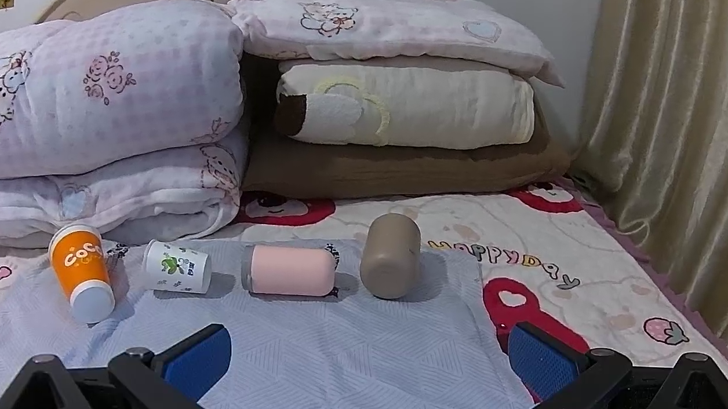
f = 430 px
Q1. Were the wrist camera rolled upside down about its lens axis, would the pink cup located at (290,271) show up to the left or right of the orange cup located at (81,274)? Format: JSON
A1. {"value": "left"}

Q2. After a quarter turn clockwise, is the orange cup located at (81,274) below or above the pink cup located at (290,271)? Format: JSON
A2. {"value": "above"}

